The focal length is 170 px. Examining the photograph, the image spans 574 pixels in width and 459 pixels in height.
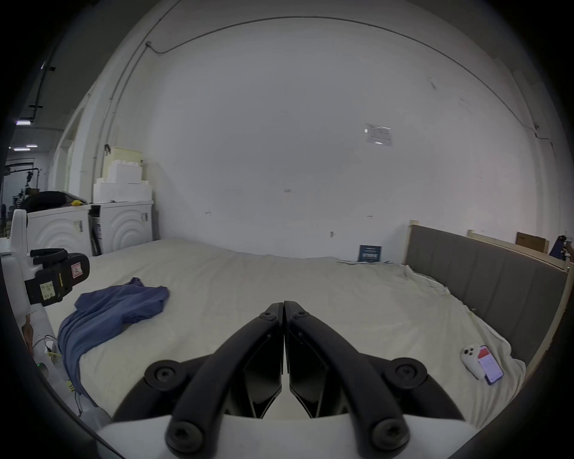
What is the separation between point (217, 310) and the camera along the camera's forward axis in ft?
1.62

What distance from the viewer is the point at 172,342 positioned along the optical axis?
311 millimetres

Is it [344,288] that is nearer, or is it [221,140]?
[344,288]

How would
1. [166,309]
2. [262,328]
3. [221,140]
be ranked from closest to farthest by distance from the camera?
[262,328]
[166,309]
[221,140]

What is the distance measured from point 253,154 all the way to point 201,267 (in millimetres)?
862

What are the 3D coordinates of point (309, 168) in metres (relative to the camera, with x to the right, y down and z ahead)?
(0.154, -0.432, 1.135)

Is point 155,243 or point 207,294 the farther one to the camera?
point 155,243

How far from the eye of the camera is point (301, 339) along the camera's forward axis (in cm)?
7.1

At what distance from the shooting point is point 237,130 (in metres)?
1.15

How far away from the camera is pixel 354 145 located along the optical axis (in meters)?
1.07

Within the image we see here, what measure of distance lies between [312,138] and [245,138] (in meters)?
0.50

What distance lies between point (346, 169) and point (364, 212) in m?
0.33

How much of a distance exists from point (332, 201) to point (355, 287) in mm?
635

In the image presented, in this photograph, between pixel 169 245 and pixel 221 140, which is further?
pixel 221 140

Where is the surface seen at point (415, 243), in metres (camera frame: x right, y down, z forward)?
(0.849, 0.087, 0.919)

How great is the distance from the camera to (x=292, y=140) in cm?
111.8

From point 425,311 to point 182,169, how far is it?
185.0 centimetres

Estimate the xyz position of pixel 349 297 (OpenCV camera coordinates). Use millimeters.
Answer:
(254, 275, 626)

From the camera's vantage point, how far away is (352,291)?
26.64 inches

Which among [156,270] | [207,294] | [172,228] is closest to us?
[207,294]

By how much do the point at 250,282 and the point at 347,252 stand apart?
0.76 meters

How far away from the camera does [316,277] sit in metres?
0.83

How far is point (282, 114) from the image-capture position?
109.4 cm
